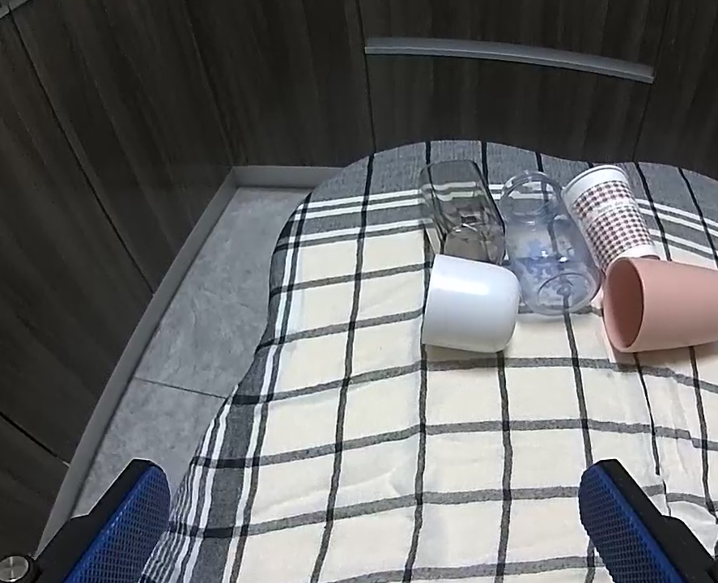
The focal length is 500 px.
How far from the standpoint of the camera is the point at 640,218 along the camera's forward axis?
375 millimetres

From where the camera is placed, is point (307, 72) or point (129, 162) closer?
point (129, 162)

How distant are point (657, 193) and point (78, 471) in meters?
1.012

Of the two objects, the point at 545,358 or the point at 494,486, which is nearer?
the point at 494,486

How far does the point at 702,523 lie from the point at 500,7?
2.872 ft

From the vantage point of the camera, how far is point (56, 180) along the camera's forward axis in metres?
0.681

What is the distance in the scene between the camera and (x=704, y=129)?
32.70 inches

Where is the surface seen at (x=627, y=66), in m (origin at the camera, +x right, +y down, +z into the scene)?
(0.518, -0.448, 0.800)

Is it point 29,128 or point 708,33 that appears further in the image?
point 708,33

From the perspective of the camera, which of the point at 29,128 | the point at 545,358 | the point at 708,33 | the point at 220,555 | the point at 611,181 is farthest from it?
the point at 708,33

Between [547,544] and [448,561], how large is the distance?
2.56 inches

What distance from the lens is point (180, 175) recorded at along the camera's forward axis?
1031mm

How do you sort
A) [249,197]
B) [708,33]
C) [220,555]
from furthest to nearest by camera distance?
[249,197]
[708,33]
[220,555]

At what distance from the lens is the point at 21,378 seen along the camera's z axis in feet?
2.115

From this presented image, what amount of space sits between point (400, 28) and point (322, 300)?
70.4 cm

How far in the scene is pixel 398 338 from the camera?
0.389m

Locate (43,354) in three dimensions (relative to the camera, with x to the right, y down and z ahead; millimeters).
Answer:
(-516, 94, 691)

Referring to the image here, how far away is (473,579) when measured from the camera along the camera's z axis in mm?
263

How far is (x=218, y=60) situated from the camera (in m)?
1.016

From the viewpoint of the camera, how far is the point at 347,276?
43.7 centimetres

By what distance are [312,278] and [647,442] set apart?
310 mm

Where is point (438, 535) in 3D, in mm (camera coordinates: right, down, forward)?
(50, 154, 286)

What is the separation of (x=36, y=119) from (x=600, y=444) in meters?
0.819
